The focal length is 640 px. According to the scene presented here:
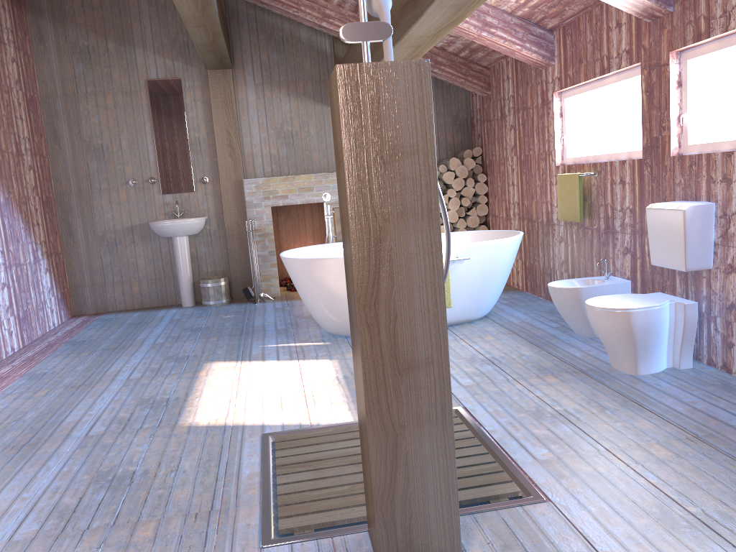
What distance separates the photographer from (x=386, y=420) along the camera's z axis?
1.84 m

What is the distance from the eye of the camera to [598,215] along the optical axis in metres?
4.60

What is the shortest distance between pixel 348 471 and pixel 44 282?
4.76 m

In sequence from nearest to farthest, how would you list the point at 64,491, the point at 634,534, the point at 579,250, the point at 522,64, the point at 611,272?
the point at 634,534 < the point at 64,491 < the point at 611,272 < the point at 579,250 < the point at 522,64

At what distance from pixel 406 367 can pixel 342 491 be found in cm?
84

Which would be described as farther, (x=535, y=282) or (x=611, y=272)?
(x=535, y=282)

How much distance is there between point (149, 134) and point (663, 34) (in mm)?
5099

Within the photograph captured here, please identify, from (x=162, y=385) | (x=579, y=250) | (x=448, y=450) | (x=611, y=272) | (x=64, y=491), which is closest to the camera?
(x=448, y=450)

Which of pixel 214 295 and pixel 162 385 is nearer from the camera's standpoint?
pixel 162 385

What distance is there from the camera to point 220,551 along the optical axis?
6.90ft

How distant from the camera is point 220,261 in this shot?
7069 mm

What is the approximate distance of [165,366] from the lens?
4.47 m

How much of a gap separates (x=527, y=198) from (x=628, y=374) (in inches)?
106

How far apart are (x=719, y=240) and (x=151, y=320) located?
4924 mm

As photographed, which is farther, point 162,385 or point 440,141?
point 440,141

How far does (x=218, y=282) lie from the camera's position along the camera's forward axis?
6.71 meters

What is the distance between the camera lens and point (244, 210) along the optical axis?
6.95 metres

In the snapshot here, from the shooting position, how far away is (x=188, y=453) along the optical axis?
2927 mm

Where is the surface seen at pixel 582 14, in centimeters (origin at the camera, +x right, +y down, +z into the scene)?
(152, -186, 452)

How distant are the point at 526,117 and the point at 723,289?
9.25 ft

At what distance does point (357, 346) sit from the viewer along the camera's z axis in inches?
73.6

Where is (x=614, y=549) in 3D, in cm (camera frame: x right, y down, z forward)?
(75, 83, 194)

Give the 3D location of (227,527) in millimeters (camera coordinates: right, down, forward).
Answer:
(-497, 889, 2256)
